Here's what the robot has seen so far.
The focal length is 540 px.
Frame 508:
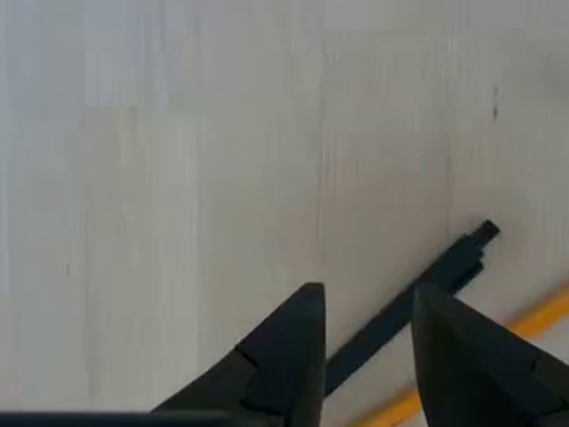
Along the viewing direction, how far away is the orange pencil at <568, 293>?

Approximately 0.176 m.

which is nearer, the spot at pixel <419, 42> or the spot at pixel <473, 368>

The spot at pixel <473, 368>.

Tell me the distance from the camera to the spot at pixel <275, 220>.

Approximately 0.200 m.

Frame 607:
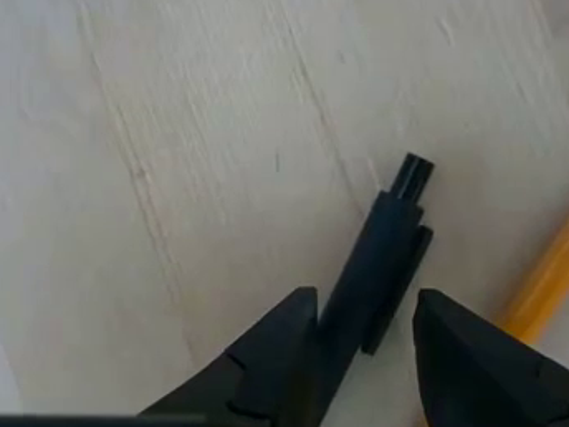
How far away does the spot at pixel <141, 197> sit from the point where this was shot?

Approximately 0.122 m.

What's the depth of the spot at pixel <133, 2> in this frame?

Approximately 0.120 m.

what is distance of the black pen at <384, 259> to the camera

Approximately 0.108 m.

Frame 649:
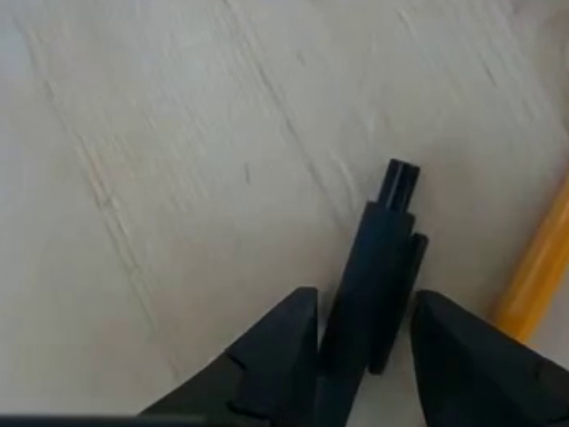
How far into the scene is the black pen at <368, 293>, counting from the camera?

Approximately 0.102 m.

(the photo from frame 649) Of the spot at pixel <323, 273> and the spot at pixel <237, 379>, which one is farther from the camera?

The spot at pixel <323, 273>.

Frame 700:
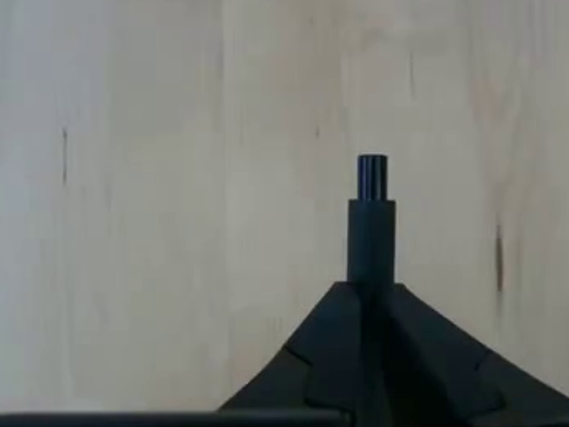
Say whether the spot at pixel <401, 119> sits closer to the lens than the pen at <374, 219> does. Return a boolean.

False

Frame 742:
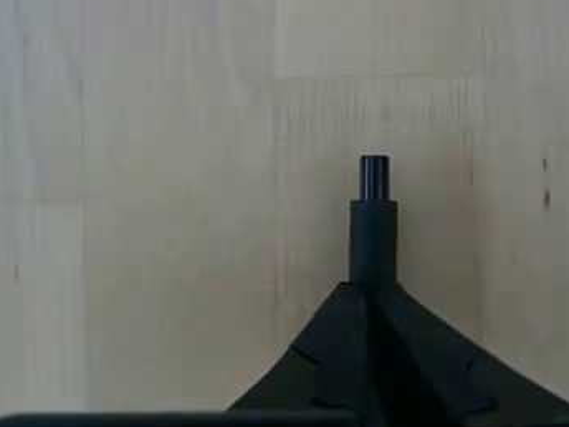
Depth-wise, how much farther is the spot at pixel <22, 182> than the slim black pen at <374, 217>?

Approximately 0.022 m.

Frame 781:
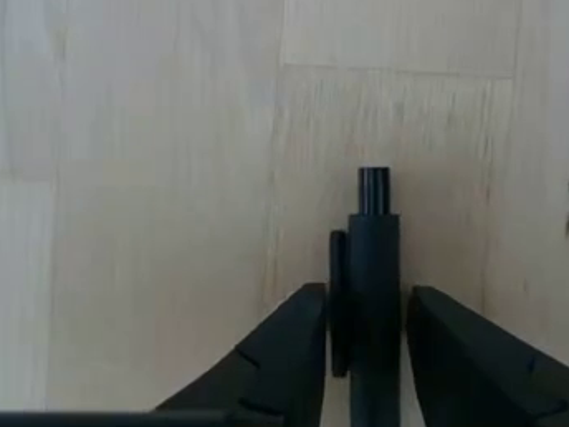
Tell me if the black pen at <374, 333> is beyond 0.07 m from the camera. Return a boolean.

True

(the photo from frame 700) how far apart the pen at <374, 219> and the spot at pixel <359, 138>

Approximately 0.099 m.

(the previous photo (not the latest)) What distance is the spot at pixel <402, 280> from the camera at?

Approximately 0.116 m.

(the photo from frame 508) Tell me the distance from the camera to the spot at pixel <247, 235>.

Approximately 0.203 m.

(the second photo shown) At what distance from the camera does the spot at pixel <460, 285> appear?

Approximately 0.110 m.

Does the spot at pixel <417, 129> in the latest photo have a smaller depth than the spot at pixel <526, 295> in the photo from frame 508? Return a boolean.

True

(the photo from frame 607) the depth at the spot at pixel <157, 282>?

Approximately 0.123 m.

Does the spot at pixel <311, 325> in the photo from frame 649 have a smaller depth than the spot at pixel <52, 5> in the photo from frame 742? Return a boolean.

True

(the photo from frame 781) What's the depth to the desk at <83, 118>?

Approximately 0.105 m.

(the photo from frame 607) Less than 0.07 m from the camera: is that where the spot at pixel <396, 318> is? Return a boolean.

False

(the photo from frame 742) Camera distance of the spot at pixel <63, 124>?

Approximately 0.129 m.

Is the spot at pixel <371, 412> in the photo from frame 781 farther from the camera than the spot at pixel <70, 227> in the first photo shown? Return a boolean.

False

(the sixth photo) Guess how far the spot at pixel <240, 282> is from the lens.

Approximately 0.101 m.

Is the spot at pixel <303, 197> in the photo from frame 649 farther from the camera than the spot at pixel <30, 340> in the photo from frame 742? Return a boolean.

False

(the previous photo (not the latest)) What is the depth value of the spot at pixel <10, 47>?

Approximately 0.132 m.

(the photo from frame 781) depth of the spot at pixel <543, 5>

Approximately 0.090 m.

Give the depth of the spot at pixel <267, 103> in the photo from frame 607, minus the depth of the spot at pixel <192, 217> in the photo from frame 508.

-0.091 m.

